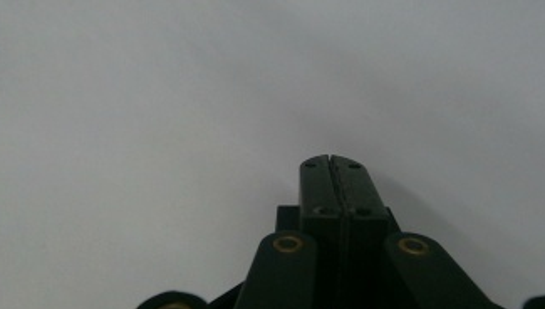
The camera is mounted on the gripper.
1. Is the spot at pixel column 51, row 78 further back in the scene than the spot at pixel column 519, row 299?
yes
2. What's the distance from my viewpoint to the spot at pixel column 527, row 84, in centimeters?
13.6
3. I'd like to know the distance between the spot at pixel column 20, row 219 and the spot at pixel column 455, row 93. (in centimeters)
16.4
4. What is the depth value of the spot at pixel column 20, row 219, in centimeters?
13.0
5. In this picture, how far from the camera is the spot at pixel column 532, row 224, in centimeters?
11.9
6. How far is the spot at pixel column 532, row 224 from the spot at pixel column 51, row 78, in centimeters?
18.7
